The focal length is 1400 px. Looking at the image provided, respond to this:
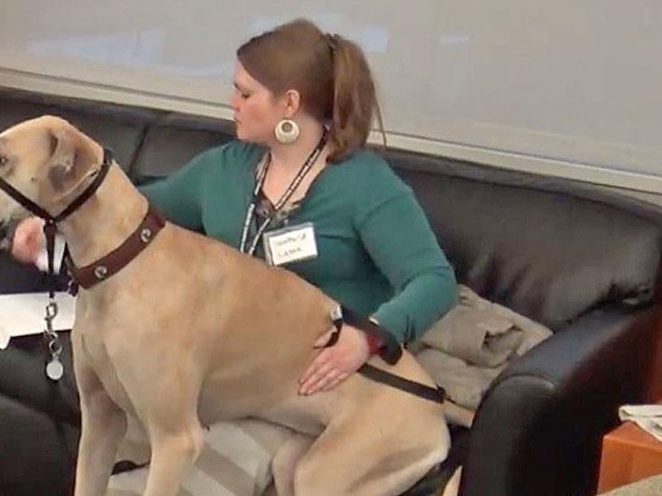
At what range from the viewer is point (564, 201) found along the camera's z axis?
9.44 ft

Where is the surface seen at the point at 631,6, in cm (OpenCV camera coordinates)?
(64, -52, 301)

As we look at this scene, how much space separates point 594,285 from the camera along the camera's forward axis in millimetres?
2767

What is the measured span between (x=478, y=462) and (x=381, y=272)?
416mm

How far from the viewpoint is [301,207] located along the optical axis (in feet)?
8.10

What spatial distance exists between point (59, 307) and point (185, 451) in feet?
2.54

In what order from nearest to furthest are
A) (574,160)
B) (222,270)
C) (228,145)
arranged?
(222,270) → (228,145) → (574,160)

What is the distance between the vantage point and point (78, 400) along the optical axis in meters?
2.65

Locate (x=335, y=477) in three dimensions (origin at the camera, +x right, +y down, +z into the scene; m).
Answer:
(0.01, 0.36, 2.20)

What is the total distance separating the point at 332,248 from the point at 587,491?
681 millimetres

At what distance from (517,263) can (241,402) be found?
0.83m

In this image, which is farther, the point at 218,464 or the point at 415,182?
the point at 415,182

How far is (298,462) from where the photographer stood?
2255 mm

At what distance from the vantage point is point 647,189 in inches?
119

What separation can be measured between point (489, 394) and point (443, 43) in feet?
4.00

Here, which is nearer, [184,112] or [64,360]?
[64,360]

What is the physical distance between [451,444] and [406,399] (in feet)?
0.55

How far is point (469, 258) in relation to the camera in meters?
2.88

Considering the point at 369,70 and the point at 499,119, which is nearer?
the point at 369,70

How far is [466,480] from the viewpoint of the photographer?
227cm

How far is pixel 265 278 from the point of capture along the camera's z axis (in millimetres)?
2224

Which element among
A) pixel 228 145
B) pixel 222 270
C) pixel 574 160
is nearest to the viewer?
pixel 222 270

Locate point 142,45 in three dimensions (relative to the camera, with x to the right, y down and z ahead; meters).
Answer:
(-0.50, -0.53, 3.69)
